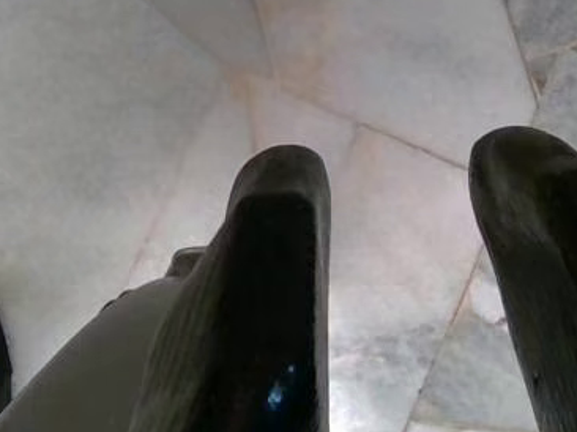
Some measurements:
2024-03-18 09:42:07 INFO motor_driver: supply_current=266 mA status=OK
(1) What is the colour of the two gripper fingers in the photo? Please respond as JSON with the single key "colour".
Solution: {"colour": "black"}
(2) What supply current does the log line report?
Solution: The log line reports a supply current of 266 mA.
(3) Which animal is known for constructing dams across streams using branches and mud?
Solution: The beaver
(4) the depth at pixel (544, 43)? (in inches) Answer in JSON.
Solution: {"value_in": 25.5}
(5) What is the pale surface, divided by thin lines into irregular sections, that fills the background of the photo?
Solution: It is a floor that appears to be made of marble or similar stone pieces.
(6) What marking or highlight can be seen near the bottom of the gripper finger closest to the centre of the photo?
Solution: A small bluish glint of reflected light can be seen there.
